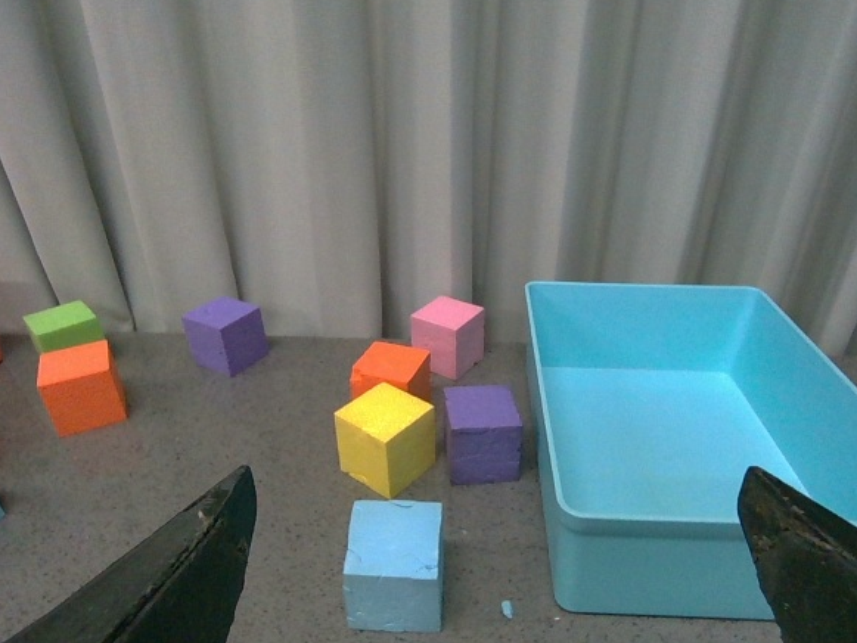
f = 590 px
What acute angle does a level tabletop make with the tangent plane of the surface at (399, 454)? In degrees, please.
90 degrees
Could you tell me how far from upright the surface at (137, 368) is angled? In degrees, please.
90 degrees
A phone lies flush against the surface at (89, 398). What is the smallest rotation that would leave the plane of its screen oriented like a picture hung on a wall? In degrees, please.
4 degrees
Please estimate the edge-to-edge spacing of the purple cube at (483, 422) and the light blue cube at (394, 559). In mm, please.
77 mm
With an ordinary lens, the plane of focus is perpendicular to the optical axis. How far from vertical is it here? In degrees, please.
28 degrees
